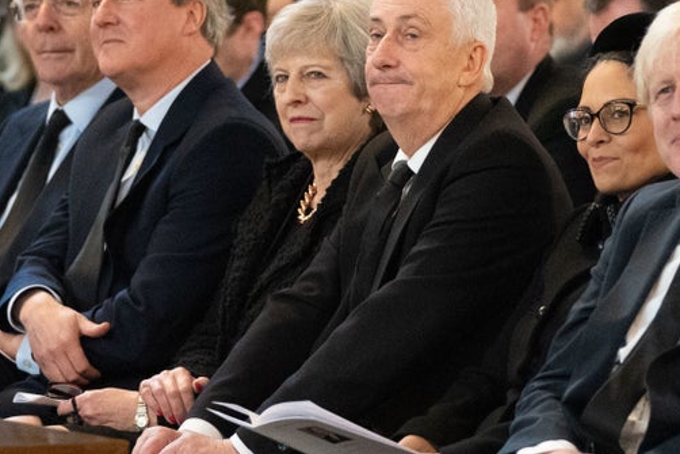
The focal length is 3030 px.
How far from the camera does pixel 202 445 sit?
6.42 meters

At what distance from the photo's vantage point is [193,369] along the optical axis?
23.9ft

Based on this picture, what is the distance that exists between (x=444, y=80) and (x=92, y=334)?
4.57 ft

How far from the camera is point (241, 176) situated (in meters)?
7.69

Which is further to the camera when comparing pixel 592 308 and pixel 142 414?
pixel 142 414

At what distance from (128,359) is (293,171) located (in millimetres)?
619

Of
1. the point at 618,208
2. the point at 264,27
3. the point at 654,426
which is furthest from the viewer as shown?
the point at 264,27

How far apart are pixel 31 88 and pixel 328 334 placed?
4.76 m

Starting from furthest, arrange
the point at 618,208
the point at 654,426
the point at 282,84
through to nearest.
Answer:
the point at 282,84 > the point at 618,208 > the point at 654,426

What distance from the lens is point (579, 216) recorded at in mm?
6209

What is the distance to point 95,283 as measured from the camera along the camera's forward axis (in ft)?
25.7

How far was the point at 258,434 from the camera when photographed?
6.30 m

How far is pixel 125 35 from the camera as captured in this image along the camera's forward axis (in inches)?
315

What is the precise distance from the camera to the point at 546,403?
559cm

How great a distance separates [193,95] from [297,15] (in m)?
0.67

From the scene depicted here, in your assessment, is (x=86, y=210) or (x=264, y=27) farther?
(x=264, y=27)

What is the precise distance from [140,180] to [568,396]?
2.44m

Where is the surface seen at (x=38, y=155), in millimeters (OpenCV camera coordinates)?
(-890, -212, 8981)

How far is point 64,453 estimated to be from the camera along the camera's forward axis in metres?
5.58

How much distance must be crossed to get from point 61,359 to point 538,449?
2.41 meters

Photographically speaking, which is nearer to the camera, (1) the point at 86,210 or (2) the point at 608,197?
(2) the point at 608,197

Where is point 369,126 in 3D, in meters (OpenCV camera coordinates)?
(0.07, -0.24, 7.37)

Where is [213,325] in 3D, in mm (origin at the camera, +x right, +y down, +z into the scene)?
(-311, 243, 7455)
